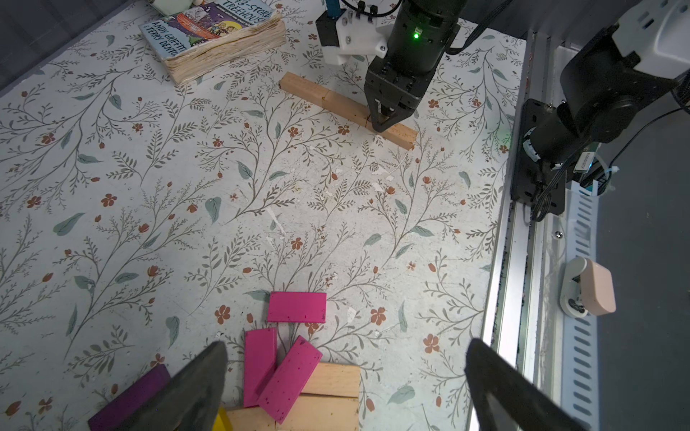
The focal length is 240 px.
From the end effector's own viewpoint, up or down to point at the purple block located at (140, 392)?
Down
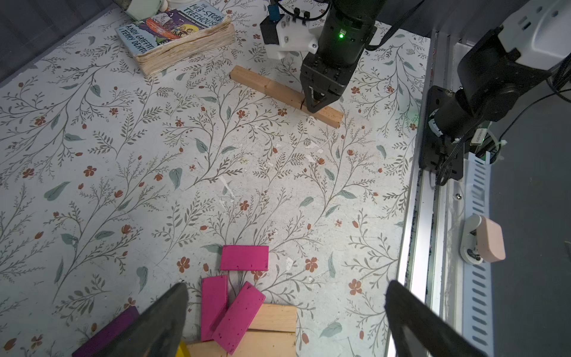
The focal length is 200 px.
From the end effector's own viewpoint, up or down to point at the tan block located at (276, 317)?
Down
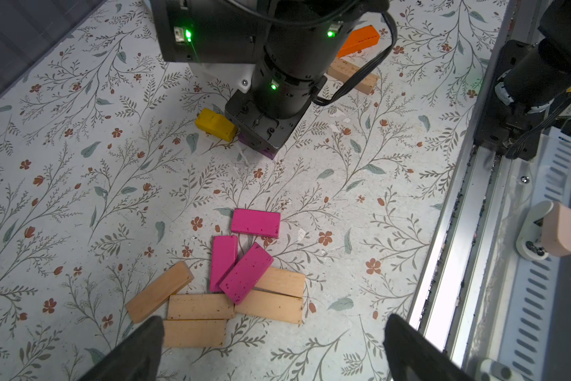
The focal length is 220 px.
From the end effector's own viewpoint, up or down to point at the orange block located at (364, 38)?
Up
